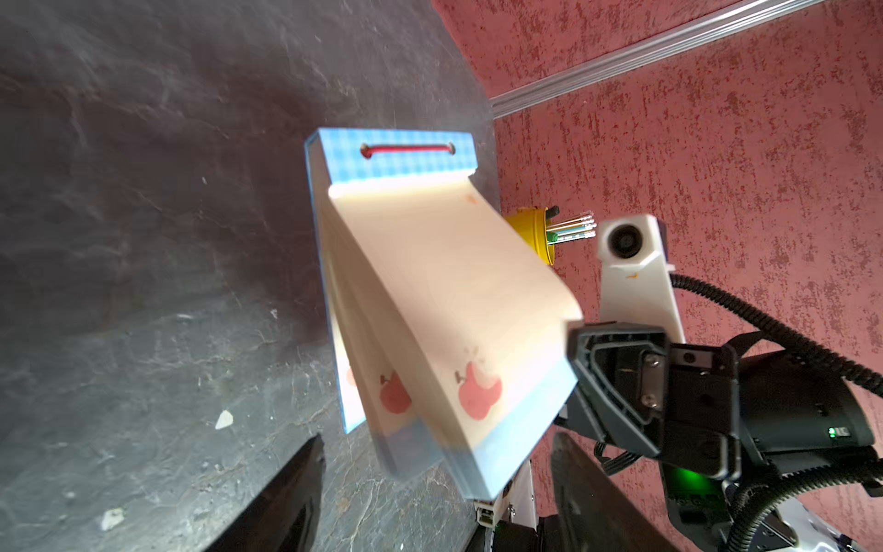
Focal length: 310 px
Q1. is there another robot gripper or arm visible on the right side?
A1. Yes, a black and white one

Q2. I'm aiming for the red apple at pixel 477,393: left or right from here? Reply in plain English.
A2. From what I can see, right.

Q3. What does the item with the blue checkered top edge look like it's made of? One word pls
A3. Paper

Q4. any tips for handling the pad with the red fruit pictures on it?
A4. Grip it gently so the pages don't crease or tear.

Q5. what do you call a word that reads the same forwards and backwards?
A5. a palindrome

